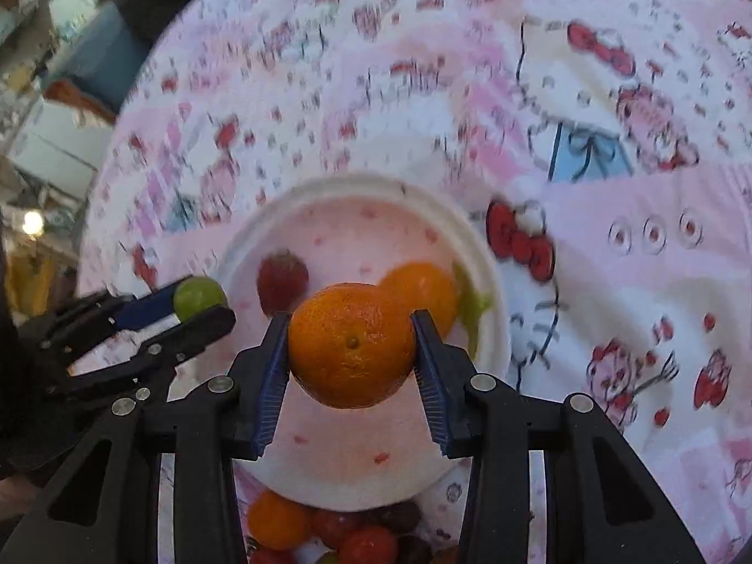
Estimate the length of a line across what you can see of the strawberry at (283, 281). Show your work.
Actual size ≈ 3.4 cm
Endpoints: (257, 288), (309, 275)
Apparent size = √((309 − 257)² + (288 − 275)²) = 54 px
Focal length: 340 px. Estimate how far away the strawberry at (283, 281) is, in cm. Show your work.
Distance = focal length × actual size / apparent size = 340 × 3.4 / 54 = 21.4 cm
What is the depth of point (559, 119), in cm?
16.2
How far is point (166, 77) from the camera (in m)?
0.360
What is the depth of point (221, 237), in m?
0.252
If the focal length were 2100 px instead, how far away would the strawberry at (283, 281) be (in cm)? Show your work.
Distance = focal length × actual size / apparent size = 2100 × 3.4 / 54 = 132.2 cm
